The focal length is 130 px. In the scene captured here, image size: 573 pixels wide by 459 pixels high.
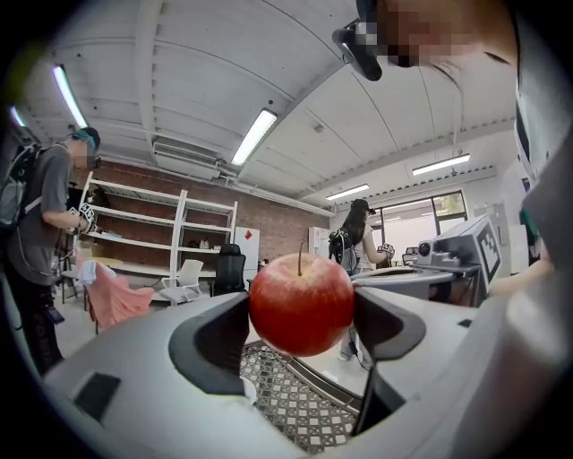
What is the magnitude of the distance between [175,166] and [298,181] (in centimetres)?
246.6

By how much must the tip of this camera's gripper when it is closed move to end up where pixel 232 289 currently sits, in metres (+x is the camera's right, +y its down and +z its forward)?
(-0.893, 0.813, 1.571)

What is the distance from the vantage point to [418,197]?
289.6cm

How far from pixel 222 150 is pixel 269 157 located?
80.5 centimetres

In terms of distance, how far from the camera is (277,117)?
3.655 ft

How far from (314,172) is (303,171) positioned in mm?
227

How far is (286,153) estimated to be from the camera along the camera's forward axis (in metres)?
2.086

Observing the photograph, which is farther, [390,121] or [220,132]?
[220,132]

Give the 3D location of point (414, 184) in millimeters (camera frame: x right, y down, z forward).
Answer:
(3053, -1110, 2735)

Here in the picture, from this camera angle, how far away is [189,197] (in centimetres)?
212.0

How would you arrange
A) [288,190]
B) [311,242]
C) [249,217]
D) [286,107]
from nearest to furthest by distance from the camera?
[286,107], [249,217], [288,190], [311,242]

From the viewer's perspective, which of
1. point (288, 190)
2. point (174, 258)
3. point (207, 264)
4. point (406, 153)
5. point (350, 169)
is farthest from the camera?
point (288, 190)

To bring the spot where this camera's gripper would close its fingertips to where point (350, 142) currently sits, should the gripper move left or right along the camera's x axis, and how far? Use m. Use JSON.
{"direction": "right", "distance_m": 0.817}

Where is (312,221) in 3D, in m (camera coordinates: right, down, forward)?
(0.554, -0.170, 4.321)

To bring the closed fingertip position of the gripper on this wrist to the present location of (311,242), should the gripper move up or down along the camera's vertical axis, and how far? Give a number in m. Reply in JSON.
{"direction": "down", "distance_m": 0.406}

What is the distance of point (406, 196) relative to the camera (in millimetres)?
3133

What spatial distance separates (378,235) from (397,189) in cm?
147.1

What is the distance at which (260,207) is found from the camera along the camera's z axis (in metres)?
3.135

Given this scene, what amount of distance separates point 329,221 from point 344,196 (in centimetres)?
124.8

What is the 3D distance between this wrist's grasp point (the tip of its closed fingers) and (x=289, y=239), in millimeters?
3503

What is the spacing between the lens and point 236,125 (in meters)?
1.429

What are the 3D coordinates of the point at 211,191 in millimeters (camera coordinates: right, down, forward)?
(-1702, -724, 2424)

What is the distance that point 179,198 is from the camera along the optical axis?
161.4 centimetres

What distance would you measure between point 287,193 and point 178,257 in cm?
293.7

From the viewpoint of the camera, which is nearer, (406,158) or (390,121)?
(390,121)

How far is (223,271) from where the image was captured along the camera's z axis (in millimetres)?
1699
